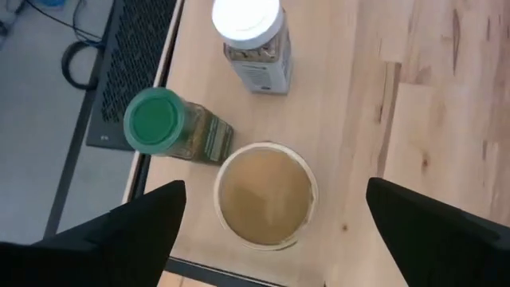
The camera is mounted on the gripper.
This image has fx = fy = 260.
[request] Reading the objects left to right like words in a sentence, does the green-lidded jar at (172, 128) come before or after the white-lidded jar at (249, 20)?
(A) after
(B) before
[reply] (B) before
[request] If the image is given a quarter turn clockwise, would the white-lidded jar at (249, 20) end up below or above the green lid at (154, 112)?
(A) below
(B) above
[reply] (A) below
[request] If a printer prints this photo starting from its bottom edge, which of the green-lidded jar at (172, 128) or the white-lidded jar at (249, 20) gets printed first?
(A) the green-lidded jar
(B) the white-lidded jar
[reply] (A) the green-lidded jar
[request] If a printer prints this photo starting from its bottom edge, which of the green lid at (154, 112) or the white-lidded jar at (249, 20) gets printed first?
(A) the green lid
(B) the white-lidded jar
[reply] (A) the green lid
